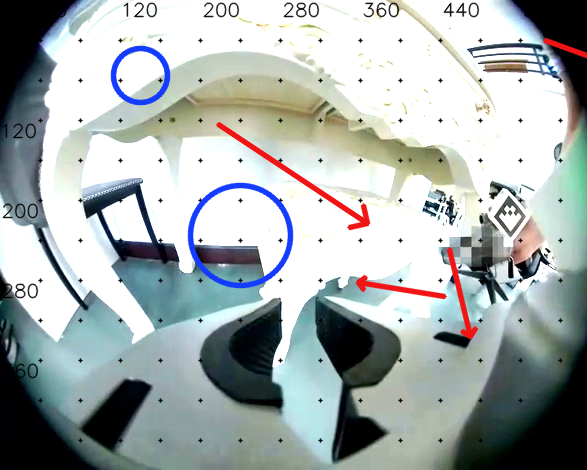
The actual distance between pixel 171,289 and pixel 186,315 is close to 0.14 metres.
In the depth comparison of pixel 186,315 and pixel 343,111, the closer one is pixel 343,111.
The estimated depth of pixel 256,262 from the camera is 0.62 metres.
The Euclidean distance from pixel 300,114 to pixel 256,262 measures 0.58 metres.
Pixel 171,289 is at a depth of 0.41 metres.
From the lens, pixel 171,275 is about 0.47 metres away.
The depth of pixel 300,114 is 0.31 metres.
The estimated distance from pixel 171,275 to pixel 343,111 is 0.74 metres.
